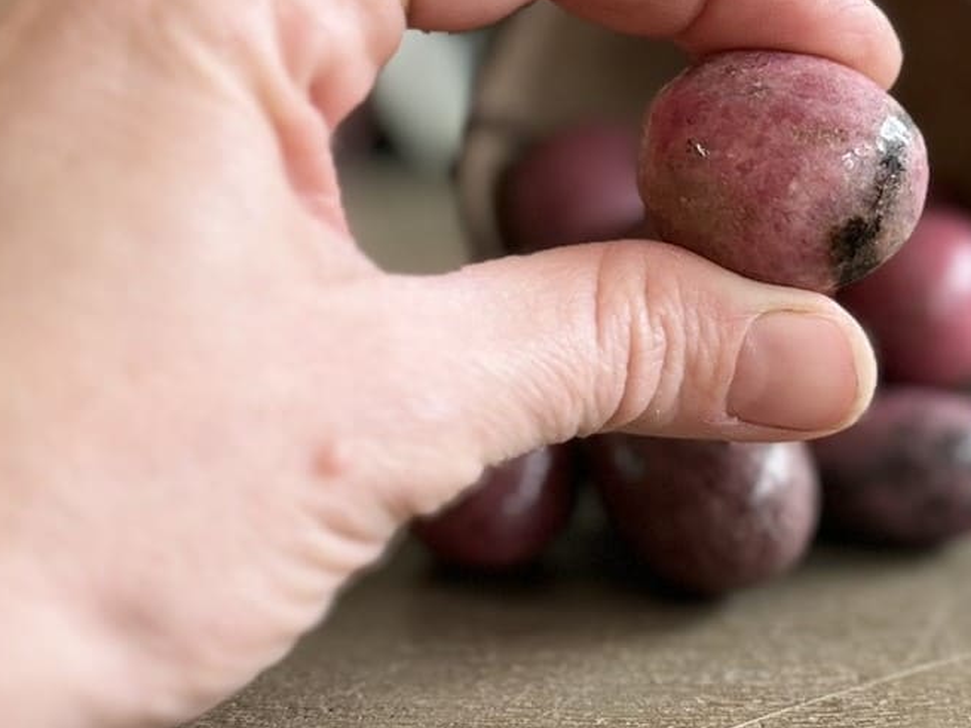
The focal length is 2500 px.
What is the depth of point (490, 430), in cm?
23.1
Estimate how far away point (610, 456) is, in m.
0.279
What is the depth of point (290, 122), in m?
0.223
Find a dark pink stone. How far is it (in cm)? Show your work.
Position in the image: (783, 167)
Edges: (643, 134), (924, 202)
Size in the image = √((924 − 643)² + (202 − 134)²) = 289 px
Physical size ≈ 2.8 cm
Distance = focal length × physical size / size in the image = 2500 × 2.8 / 289 = 24.2 cm
